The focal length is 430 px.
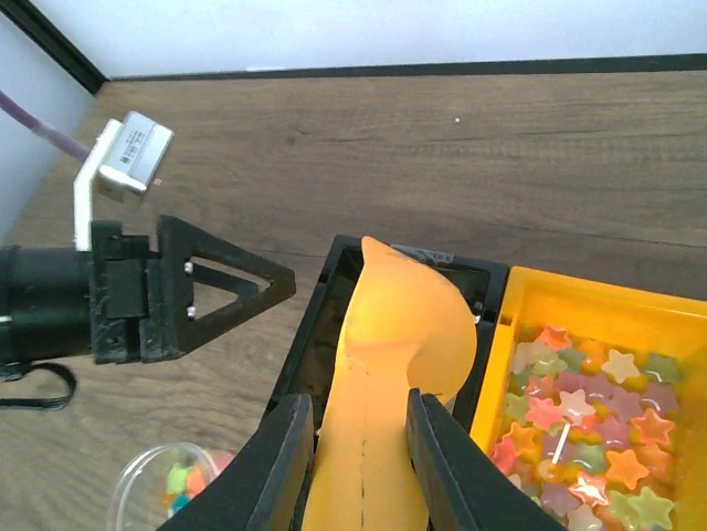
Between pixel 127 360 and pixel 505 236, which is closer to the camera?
pixel 127 360

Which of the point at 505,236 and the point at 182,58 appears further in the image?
the point at 182,58

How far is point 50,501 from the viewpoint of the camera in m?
0.379

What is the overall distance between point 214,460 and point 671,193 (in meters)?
0.412

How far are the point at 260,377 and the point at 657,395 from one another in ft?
0.940

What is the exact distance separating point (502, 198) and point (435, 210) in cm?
5.7

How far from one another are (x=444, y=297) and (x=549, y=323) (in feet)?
0.586

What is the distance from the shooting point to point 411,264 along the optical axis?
15.3 cm

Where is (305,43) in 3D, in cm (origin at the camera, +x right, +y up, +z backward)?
(-5.5, 26.5, -51.3)

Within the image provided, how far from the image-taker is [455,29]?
1.442ft

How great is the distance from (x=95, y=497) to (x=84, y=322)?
260 mm

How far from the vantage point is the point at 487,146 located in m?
0.396

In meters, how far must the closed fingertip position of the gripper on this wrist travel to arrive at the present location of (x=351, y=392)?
0.009

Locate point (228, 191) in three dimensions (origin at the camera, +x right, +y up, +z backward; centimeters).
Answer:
(-13.6, 8.1, -47.6)

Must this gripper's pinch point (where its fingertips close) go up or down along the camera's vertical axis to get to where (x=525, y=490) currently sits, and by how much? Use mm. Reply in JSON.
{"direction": "down", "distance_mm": 103}

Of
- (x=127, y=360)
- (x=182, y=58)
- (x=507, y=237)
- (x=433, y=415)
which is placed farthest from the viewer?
(x=182, y=58)

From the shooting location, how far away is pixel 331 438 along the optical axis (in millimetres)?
91

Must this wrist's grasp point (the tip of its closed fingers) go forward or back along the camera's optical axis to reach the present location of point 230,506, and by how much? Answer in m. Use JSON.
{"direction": "back", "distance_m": 0.041}

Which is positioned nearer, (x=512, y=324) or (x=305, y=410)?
(x=305, y=410)

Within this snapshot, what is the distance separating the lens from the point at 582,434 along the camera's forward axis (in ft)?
0.865

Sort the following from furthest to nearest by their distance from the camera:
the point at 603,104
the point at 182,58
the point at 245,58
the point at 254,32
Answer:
the point at 182,58 > the point at 245,58 > the point at 254,32 > the point at 603,104

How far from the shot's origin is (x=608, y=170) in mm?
350

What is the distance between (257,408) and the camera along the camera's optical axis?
1.167 ft

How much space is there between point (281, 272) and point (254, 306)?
26 millimetres

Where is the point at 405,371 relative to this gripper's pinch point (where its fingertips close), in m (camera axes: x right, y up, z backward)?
(0.013, 0.007, -0.017)

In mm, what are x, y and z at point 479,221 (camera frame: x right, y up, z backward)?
(109, 37, -366)

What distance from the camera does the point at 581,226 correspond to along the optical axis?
1.105 ft
